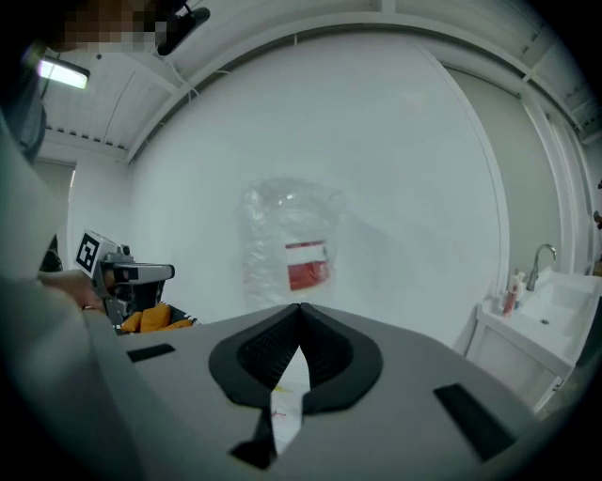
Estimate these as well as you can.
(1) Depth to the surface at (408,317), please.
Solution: 43.2 centimetres
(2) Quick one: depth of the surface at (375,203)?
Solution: 48.5 centimetres
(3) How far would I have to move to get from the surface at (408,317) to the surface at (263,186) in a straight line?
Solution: 67.4 centimetres
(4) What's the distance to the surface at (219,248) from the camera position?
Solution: 63.4 centimetres
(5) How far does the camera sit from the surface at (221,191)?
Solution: 65.1 centimetres
